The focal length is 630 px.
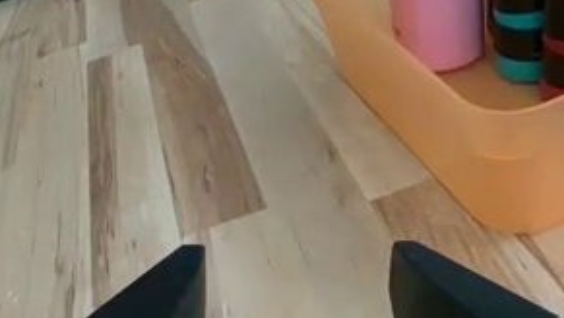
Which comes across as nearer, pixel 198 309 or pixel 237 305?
pixel 198 309

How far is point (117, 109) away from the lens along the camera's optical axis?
15.93 inches

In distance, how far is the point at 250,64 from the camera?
1.351 feet

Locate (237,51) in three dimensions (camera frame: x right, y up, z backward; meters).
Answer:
(-0.031, 0.074, -0.431)

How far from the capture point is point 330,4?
13.01 inches

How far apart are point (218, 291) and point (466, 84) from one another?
0.176 m

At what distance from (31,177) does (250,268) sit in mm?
169

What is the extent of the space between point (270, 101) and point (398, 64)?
12.1 centimetres

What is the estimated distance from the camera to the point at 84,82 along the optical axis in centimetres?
44.6

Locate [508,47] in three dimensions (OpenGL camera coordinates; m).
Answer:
(0.114, 0.056, -0.323)

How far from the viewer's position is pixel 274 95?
0.375m

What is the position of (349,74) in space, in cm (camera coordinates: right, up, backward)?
(3.7, 4.7, -35.4)

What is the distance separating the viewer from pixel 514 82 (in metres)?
0.331

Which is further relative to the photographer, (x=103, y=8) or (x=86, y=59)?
(x=103, y=8)

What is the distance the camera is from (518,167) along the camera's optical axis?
0.227 m

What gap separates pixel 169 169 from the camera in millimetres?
340

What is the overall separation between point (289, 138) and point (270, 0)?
18.5cm

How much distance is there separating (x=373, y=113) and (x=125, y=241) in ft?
0.477

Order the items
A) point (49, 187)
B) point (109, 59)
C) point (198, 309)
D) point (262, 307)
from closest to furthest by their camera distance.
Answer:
1. point (198, 309)
2. point (262, 307)
3. point (49, 187)
4. point (109, 59)

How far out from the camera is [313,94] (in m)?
0.368

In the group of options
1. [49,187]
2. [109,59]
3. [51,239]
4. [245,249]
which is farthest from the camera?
[109,59]

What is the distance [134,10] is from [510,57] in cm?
33.2

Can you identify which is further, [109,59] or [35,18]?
[35,18]
